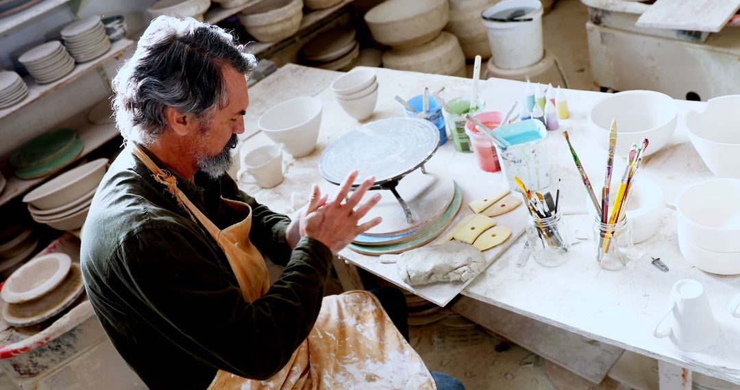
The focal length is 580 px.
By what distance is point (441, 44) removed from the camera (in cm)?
463

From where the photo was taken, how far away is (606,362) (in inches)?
90.7

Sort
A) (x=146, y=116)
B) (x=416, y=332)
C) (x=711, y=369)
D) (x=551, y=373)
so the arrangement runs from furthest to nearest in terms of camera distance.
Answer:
(x=416, y=332)
(x=551, y=373)
(x=146, y=116)
(x=711, y=369)

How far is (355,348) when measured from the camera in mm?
1880

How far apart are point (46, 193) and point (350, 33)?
8.72 feet

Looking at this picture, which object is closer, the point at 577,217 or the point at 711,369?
the point at 711,369

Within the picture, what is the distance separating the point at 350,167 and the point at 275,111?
0.80m

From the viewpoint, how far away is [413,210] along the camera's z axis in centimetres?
201

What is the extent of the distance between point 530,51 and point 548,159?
2313 mm

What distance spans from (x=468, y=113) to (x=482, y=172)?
9.8 inches

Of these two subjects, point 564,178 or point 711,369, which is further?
point 564,178

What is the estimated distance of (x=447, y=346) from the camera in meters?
2.85

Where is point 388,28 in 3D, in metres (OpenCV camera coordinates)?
(0.14, -1.28, 4.48)

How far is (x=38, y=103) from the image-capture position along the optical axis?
3537mm

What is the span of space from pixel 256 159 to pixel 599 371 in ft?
5.40

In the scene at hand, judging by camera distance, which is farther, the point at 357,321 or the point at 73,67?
the point at 73,67

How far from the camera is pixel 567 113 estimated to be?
2.29 metres

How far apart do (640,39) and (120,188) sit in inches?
123

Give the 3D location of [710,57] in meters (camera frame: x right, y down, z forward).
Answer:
(1.78, -0.72, 3.05)

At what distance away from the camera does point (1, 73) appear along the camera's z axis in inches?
124

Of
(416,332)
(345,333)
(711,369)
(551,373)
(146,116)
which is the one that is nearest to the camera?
(711,369)

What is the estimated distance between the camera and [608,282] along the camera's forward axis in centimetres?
155

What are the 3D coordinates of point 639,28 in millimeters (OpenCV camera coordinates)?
(1601, -991, 3471)
